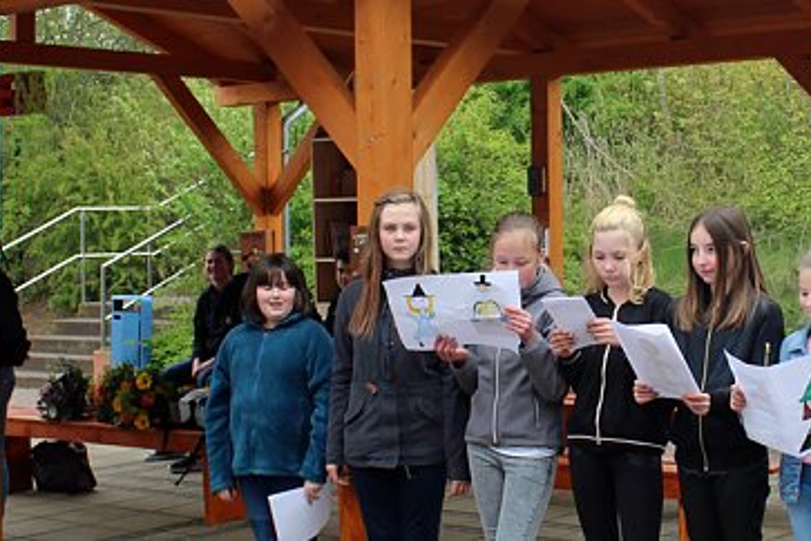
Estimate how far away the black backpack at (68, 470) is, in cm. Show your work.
Edges: (31, 475), (95, 476)
True size ≈ 32.7 cm
Size in pixels = sqrt((95 - 31)^2 + (476 - 475)^2) = 64 px
Focal length ≈ 1900 px
Distance = focal length * true size / size in pixels = 1900 * 32.7 / 64 = 970.8 cm
